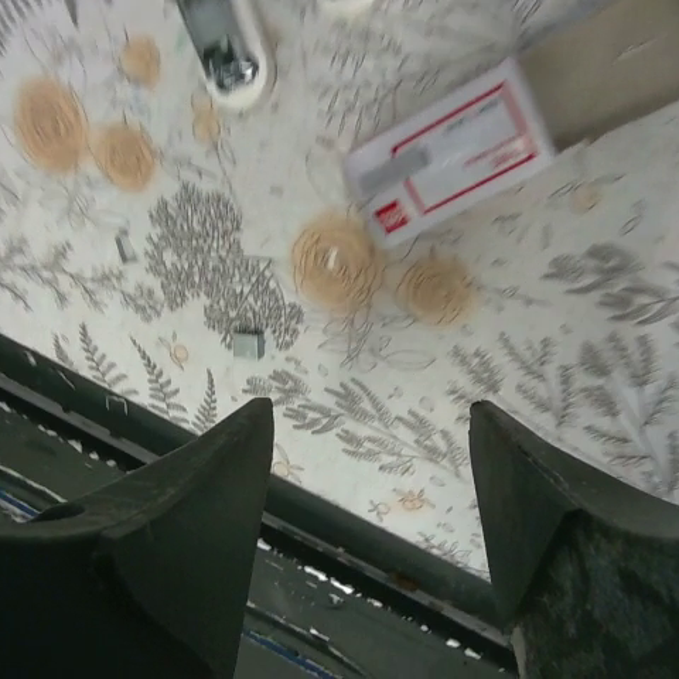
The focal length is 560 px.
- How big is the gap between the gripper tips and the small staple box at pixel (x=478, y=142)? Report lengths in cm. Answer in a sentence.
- Distance is 9.9 centimetres.
